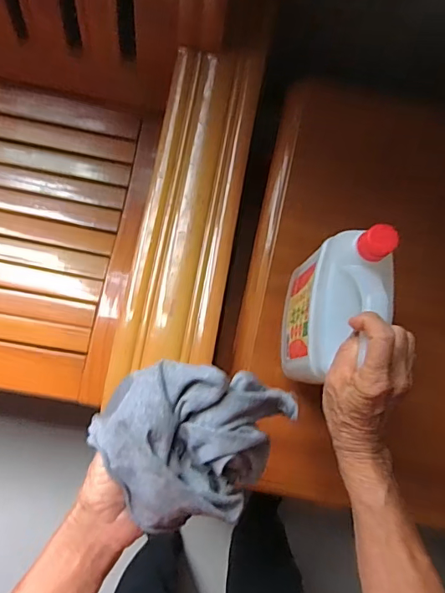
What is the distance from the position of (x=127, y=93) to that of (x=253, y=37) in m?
0.242

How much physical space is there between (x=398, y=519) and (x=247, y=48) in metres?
0.575

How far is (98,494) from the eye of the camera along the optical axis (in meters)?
0.354

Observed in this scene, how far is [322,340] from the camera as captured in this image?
1.463 ft

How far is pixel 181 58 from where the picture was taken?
63.1 centimetres

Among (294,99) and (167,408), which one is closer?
(167,408)

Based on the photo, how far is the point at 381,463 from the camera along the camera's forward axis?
1.303ft

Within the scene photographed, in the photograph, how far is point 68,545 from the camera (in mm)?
351

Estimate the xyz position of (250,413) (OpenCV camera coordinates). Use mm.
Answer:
(24, 100, 405)

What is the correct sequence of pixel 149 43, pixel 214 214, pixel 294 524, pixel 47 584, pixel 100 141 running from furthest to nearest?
1. pixel 294 524
2. pixel 100 141
3. pixel 149 43
4. pixel 214 214
5. pixel 47 584

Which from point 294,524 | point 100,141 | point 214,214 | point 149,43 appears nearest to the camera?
point 214,214

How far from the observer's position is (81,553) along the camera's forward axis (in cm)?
34.7

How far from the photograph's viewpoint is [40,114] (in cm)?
87.0

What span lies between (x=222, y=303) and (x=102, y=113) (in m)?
0.490

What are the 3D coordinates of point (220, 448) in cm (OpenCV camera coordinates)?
(-0.2, 12.1, 37.8)

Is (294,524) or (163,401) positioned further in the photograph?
(294,524)

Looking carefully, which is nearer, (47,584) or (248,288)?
(47,584)

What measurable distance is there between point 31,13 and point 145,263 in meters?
0.419

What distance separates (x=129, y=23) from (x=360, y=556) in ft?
2.305

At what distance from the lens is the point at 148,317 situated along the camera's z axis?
566 millimetres

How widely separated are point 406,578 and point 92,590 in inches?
9.08

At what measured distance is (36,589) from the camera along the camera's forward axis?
33.3cm

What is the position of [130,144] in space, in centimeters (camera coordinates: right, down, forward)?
(-16.5, -27.5, 85.9)
